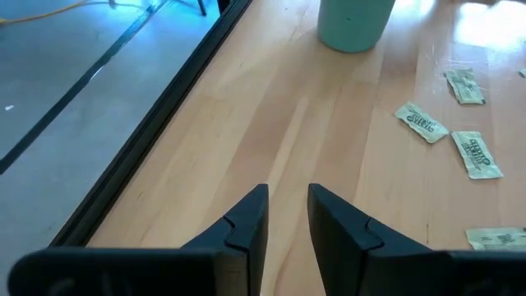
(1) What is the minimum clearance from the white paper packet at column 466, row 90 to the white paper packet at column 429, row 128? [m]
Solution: 0.050 meters
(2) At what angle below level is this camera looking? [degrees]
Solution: 58°
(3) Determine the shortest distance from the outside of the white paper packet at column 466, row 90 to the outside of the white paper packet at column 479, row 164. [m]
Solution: 0.047 meters
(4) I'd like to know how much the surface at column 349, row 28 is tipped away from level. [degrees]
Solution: 87°
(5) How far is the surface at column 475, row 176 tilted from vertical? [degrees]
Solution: 90°
